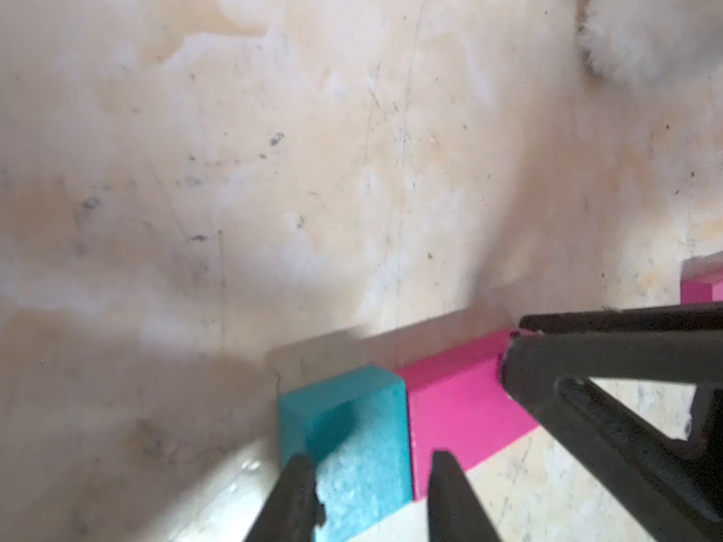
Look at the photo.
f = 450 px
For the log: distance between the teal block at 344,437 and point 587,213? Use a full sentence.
The segment joining the teal block at 344,437 and point 587,213 has a length of 14.0 centimetres.
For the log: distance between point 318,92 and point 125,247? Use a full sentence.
The segment joining point 318,92 and point 125,247 has a length of 5.6 centimetres.
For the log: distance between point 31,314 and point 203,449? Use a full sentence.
The segment joining point 31,314 and point 203,449 has a length of 4.3 centimetres.
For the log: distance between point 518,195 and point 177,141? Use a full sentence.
The segment joining point 518,195 and point 177,141 has a length of 11.6 centimetres.
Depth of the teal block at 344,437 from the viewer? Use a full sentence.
As far as I can tell, the teal block at 344,437 is 10.7 centimetres from the camera.
